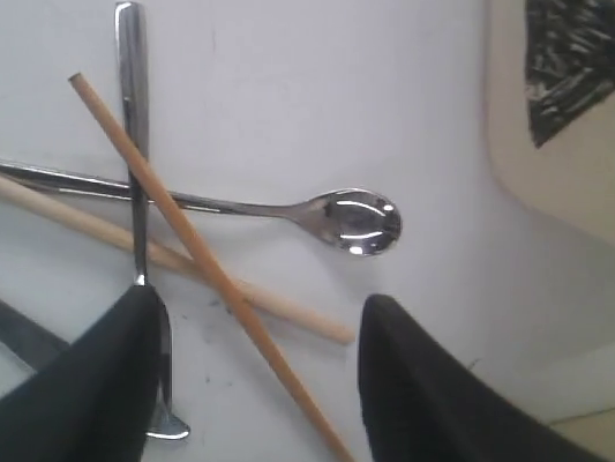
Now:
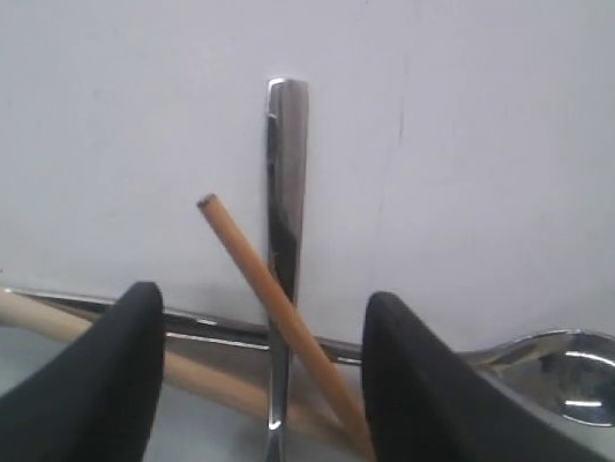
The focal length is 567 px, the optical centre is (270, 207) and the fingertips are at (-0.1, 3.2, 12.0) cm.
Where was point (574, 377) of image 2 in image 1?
[345, 219]
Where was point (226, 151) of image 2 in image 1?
[88, 54]
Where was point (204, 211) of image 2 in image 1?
[73, 84]
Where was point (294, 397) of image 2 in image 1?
[153, 236]
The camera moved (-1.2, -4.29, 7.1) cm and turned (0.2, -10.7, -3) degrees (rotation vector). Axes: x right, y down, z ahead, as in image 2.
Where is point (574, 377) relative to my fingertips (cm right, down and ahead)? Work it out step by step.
Same point in image 1: (345, 219)
Lens distortion: small
Without the rotation = (345, 219) rotated by (-0.2, 10.7, 3) degrees = (456, 228)
Shift in y = 228 - 377 = -149 px
Pixels from centre = 228 - 207 = 21 px
Depth = (focal length * move down - pixels from centre * move ahead) / shift = (567 * (-4.29) - 21 * 7.1) / (-149) = (-2432.43 - 149.1) / (-149) = -2581.53 / (-149) = 17.3 cm
Right of the camera: about 9.1 cm
Down from the camera: about 5.1 cm
Offset = (right, down, depth) - fingertips = (9.1, 5.1, 17.3) - (-0.1, 3.2, 12.0) = (9.2, 1.9, 5.3) cm
Between the fingers? no
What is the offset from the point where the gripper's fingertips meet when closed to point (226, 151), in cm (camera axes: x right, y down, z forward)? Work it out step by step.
Same point in image 1: (88, 54)
Lens distortion: small
Without the rotation = (88, 54) rotated by (-0.2, 10.7, 3) degrees = (207, 56)
Shift in y = 56 - 151 = -95 px
Pixels from centre = 56 - 207 = -151 px
Depth = (focal length * move down - pixels from centre * move ahead) / shift = (567 * (-4.29) - (-151) * 7.1) / (-95) = (-2432.43 - (-1072.1)) / (-95) = -1360.33 / (-95) = 14.3 cm
Right of the camera = (x - centre x) * depth / focal length = (226 - 270) * 14.3 / 567 = -1.1 cm
Down from the camera = (y - centre y) * depth / focal length = (151 - 207) * 14.3 / 567 = -1.4 cm
Offset = (right, down, depth) - fingertips = (-1.1, -1.4, 14.3) - (-0.1, 3.2, 12.0) = (-1.0, -4.6, 2.3) cm
Between the fingers? no
